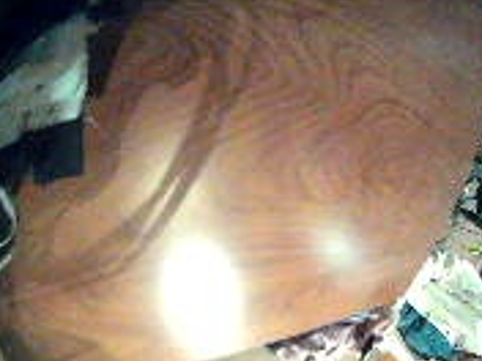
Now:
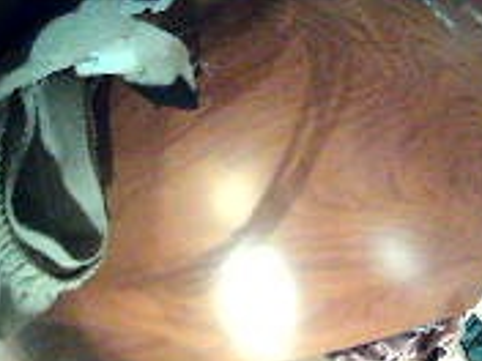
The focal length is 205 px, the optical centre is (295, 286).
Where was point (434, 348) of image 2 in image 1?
[370, 336]
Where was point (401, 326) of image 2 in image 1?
[333, 317]
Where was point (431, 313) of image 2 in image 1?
[360, 303]
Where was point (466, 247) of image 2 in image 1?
[388, 242]
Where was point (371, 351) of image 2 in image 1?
[309, 342]
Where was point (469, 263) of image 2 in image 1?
[394, 257]
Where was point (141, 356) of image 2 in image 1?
out of view
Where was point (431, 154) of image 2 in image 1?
[344, 155]
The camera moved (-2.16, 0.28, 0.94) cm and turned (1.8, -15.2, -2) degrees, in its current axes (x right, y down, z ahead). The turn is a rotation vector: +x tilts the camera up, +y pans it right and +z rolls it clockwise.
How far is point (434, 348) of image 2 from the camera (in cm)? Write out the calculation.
Match in image 1: (370, 336)
Lens distortion: too large to triangulate
Depth ≈ 48.8 cm
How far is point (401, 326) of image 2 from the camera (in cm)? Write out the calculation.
Match in image 1: (333, 317)
Lens distortion: too large to triangulate
Depth ≈ 23.9 cm
